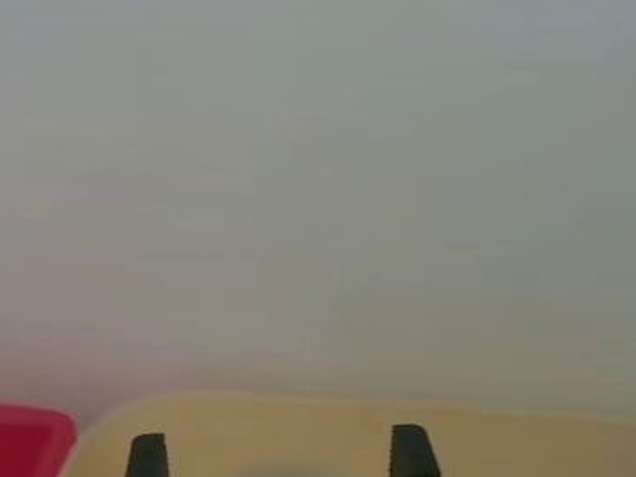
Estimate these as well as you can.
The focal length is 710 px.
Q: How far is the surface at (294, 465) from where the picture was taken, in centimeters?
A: 33.9 centimeters
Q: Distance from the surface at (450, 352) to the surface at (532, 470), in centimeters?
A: 6.9 centimeters
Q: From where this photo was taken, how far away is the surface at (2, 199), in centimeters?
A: 33.9 centimeters
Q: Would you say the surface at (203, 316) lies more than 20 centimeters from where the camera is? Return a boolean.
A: true
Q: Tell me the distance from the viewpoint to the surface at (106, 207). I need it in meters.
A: 0.334 meters
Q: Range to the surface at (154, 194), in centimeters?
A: 32.9 centimeters
